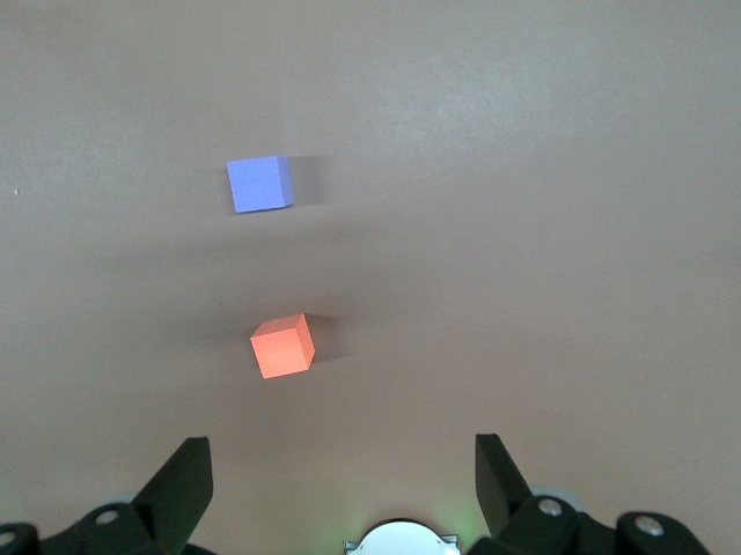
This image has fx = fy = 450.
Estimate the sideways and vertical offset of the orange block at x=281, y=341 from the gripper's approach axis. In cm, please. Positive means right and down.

(-10.4, 6.9)

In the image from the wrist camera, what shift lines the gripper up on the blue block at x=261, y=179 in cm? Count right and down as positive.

(-11.7, -13.4)

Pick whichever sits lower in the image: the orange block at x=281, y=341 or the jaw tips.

the jaw tips

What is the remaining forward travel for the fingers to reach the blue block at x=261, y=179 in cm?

37.8

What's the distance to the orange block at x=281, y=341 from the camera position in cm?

58.0

